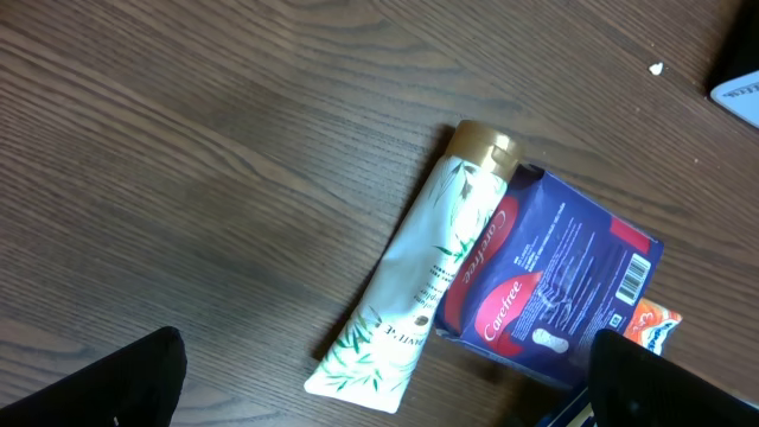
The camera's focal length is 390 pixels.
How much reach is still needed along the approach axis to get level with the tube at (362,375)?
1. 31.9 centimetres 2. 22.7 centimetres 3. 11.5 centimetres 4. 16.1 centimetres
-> 3.
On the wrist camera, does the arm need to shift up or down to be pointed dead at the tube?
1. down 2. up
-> 1.
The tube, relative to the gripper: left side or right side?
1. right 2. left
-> 2.
